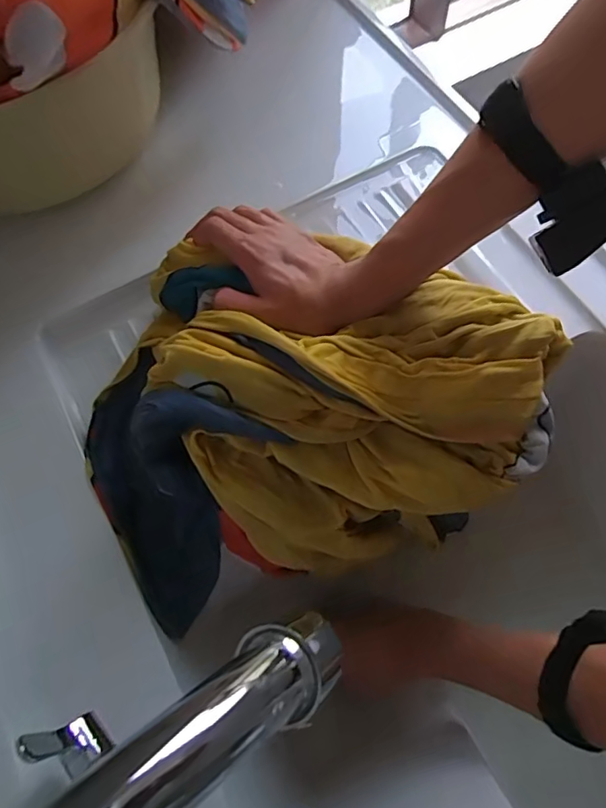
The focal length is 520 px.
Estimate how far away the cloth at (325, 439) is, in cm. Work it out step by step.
Edges: (85, 442), (549, 442)
Actual size ≈ 35.5 cm
Apparent size = 549 - 85 = 464 px
Distance = focal length · actual size / apparent size = 520 · 35.5 / 464 = 39.8 cm
